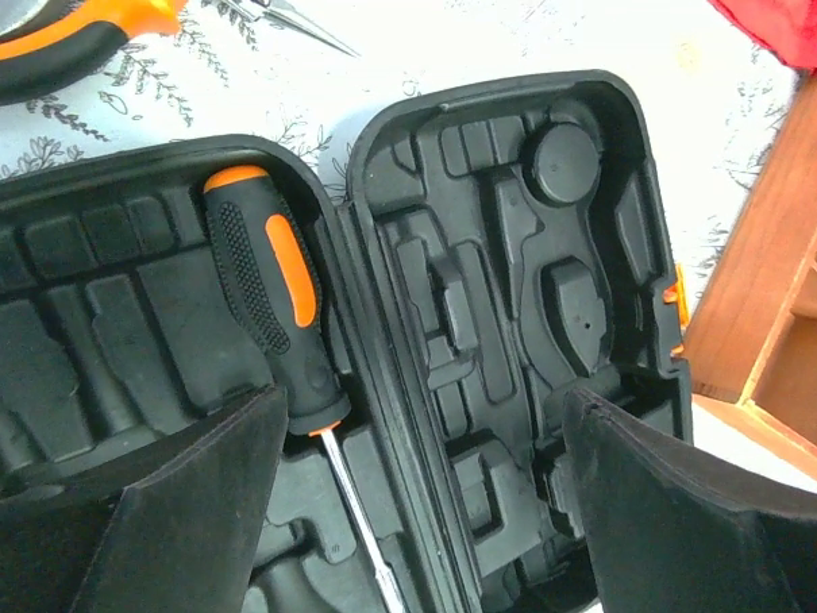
Along the gripper's pointing direction, the thick black-and-orange rubber-handled screwdriver at x=268, y=277 lies ahead of the fingertips by 44 millimetres.
Along the gripper's pointing direction, the black-and-orange handle at x=43, y=61 lies ahead of the fingertips by 81 millimetres.
Along the gripper's pointing direction, the case at x=493, y=259 lies ahead of the fingertips by 95 millimetres.
The sideways correction needed to align the end effector with the thick black-and-orange rubber-handled screwdriver at x=268, y=277 is 51 millimetres to the left.
The off-center distance of the black-and-orange handle at x=43, y=61 from the gripper centerline is 113 millimetres to the left.
From the hand's current position, the case at x=493, y=259 is to the right.
